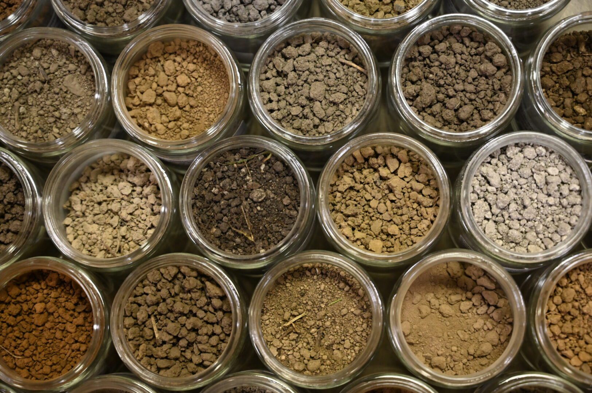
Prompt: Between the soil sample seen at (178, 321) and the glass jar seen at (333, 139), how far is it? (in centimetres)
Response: 15.7

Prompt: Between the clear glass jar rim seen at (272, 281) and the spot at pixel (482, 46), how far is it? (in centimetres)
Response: 20.9

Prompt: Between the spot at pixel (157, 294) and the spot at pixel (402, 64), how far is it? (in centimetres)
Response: 22.3

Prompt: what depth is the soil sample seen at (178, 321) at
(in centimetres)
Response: 45.6

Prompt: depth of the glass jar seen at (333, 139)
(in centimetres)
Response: 45.2

